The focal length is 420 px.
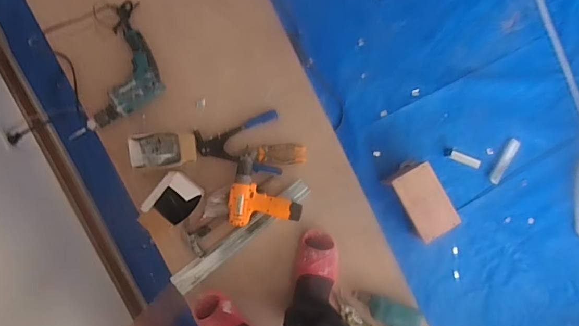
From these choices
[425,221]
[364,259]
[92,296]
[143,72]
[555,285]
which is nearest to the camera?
[143,72]

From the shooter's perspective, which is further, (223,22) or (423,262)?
(423,262)

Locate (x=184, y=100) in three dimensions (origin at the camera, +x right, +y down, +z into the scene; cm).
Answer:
(-28.7, -16.9, 112.5)

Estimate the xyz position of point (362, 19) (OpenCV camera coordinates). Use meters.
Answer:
(0.290, -0.585, 1.785)

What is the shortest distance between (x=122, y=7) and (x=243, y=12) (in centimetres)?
31.1

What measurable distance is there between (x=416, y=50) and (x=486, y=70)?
29.9 cm

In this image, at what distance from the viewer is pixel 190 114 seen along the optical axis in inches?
44.20

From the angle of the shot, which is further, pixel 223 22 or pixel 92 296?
pixel 92 296

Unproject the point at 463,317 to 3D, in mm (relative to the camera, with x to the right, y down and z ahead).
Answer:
(740, 664, 1802)

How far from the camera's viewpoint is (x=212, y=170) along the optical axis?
113.6 centimetres

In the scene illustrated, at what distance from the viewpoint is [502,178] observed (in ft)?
6.108

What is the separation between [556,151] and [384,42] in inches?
34.96

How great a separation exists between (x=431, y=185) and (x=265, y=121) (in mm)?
844

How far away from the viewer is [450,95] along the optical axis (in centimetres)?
181.8

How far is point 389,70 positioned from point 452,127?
0.356 meters

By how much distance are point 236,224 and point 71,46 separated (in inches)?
24.93

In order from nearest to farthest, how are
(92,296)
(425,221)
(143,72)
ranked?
(143,72), (92,296), (425,221)

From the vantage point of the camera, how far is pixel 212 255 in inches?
44.63

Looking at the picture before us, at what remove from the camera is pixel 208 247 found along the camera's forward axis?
113.1 cm

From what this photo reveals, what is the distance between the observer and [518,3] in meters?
1.818

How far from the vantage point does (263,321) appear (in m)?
1.136

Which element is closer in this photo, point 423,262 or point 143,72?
point 143,72

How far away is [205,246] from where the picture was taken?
44.50 inches
